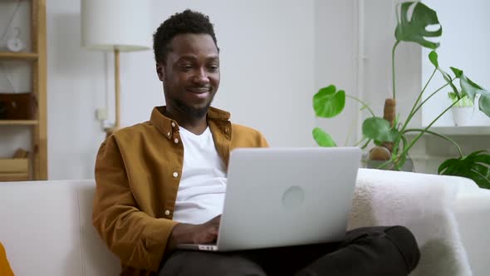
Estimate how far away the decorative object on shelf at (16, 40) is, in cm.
363.5
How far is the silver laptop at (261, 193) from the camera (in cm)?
129.6
